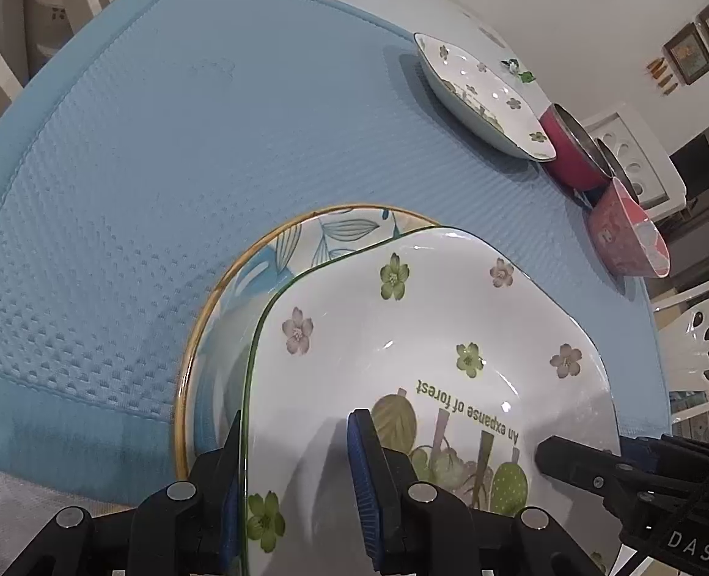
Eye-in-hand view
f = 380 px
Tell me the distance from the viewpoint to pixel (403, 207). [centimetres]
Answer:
23.1 centimetres.
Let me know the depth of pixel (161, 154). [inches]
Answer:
6.5 inches.
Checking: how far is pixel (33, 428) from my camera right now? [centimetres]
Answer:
9.0 centimetres.
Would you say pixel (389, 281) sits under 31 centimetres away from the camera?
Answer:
Yes.
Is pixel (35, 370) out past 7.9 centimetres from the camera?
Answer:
Yes.
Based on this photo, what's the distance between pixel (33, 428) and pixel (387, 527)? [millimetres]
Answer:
125 millimetres.
